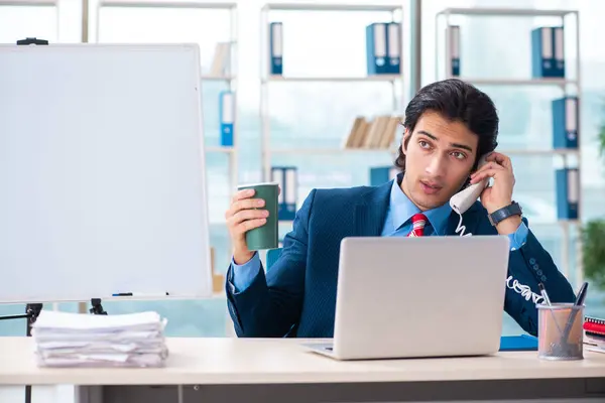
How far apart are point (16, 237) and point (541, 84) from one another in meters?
3.82

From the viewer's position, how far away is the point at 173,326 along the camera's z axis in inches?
211

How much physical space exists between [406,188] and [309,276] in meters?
0.33

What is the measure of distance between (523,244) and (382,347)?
623 mm

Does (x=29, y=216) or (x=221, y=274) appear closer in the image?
(x=29, y=216)

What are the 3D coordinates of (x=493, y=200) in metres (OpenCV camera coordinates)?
(0.45, 0.00, 2.19)

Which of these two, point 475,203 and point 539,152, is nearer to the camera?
point 475,203

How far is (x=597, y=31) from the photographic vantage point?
5953mm

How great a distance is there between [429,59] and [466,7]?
0.36 metres

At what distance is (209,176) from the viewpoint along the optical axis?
5.14 meters

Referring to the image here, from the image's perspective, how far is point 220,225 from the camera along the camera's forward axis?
509 centimetres

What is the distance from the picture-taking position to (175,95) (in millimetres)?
2145

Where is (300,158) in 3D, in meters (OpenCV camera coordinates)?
(-0.01, -0.25, 5.36)

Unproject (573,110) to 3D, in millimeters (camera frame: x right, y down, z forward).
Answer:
(1514, -510, 5180)

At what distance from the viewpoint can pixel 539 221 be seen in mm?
5367

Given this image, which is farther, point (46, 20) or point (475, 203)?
point (46, 20)

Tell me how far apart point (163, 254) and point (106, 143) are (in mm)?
287

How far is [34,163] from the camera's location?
2107 millimetres

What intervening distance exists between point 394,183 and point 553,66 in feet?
10.5

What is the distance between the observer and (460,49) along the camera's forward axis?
5129mm

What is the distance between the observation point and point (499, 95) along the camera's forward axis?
5.65 m
